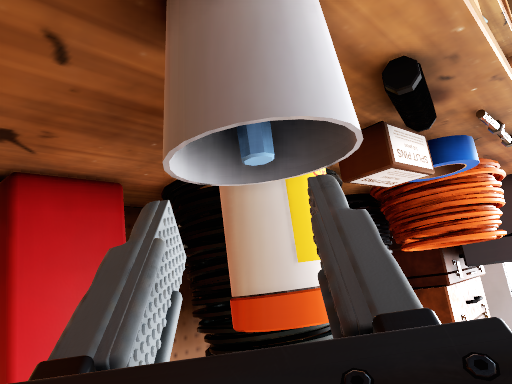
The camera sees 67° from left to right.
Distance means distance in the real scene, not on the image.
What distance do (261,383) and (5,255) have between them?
1.504 feet

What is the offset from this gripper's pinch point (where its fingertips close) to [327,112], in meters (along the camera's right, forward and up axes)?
(0.034, 0.004, 0.043)

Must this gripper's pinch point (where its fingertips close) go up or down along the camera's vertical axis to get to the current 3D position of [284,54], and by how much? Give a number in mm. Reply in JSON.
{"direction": "up", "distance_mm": 67}

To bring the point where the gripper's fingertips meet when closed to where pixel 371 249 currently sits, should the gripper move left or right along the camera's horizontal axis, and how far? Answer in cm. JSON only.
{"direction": "right", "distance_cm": 3.4}

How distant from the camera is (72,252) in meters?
0.464

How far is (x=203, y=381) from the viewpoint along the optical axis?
0.061m

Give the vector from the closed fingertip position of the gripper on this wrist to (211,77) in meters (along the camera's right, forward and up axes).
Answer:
(-0.014, 0.006, 0.058)

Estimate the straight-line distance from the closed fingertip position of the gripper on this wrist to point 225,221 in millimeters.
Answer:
172

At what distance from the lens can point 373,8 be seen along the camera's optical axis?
24.9cm

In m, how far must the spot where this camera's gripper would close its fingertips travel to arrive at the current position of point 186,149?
0.081

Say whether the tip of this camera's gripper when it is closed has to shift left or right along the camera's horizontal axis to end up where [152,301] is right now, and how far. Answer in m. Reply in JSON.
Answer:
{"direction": "left", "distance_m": 0.026}

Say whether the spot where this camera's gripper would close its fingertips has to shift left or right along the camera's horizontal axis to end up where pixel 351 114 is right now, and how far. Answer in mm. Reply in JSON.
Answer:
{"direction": "right", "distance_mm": 47}

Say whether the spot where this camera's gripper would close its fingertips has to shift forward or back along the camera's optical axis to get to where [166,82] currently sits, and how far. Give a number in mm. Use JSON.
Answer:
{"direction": "forward", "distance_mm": 33}

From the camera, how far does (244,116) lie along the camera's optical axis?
5.88 inches

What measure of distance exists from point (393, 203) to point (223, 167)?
56.3 centimetres

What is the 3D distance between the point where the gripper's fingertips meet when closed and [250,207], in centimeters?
14.7

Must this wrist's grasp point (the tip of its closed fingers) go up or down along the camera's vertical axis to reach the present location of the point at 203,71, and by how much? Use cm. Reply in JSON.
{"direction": "up", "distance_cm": 6.1}

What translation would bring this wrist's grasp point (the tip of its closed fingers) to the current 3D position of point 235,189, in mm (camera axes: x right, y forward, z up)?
(-12, 158, 13)

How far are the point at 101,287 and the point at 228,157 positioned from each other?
0.478ft

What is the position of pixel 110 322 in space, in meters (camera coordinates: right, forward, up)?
(-0.034, 0.092, -0.031)
